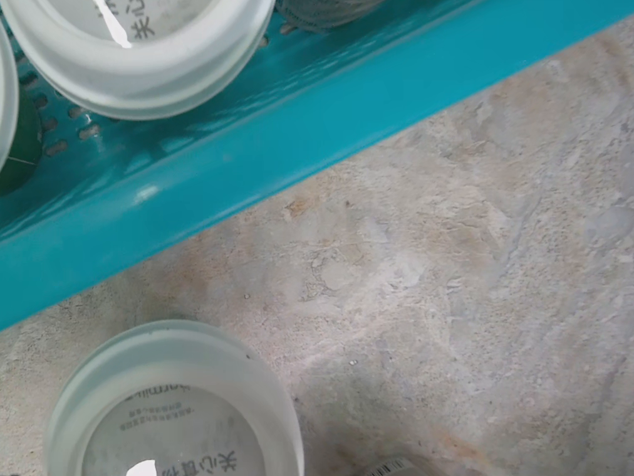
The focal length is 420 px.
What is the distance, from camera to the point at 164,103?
0.317 feet

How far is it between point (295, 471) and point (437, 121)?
140mm

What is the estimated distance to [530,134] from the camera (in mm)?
205

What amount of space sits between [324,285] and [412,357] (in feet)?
0.157

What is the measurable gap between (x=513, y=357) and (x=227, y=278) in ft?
0.413

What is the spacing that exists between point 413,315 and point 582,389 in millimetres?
80

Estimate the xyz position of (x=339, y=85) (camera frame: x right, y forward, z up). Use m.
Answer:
(0.003, 0.078, 0.024)

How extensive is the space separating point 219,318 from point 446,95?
0.119 metres

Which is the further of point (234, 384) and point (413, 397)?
point (413, 397)

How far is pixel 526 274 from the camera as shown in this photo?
209 millimetres

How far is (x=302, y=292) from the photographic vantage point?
0.591ft

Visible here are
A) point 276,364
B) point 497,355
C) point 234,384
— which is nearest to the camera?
point 234,384

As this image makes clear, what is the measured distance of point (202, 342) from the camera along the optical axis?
0.100m

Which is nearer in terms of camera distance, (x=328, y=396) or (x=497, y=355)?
(x=328, y=396)

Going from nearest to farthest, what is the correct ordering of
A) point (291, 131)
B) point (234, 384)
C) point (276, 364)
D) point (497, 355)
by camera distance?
1. point (291, 131)
2. point (234, 384)
3. point (276, 364)
4. point (497, 355)

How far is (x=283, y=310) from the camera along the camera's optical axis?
17.8 centimetres

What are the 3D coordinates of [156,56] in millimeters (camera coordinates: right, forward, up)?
(-35, 88, 38)

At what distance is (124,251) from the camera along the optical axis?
69 mm

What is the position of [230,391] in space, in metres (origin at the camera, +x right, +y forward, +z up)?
(-0.021, 0.102, -0.036)

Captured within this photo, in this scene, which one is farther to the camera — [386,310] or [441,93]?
[386,310]

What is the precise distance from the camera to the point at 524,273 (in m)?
0.208

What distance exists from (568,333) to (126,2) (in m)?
0.211

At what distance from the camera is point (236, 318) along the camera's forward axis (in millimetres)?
173
